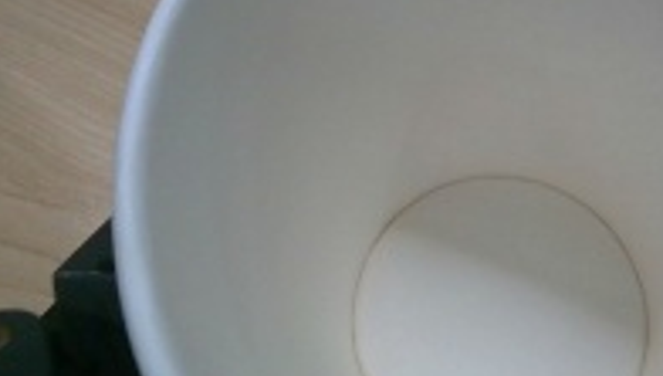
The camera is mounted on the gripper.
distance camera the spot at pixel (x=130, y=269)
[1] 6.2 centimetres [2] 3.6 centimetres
[1] 6.2 centimetres
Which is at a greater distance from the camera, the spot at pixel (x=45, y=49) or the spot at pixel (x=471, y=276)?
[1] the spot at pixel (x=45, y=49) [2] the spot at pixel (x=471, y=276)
[1] the spot at pixel (x=45, y=49)
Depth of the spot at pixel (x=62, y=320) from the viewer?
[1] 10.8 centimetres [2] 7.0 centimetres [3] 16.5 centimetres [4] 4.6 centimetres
[2] 7.0 centimetres
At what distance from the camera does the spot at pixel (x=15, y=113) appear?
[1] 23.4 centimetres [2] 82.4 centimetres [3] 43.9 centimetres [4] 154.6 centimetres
[1] 23.4 centimetres
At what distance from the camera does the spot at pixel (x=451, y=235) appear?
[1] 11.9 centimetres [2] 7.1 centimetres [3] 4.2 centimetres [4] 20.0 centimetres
[1] 11.9 centimetres
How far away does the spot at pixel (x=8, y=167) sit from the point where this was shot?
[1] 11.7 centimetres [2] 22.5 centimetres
[2] 22.5 centimetres
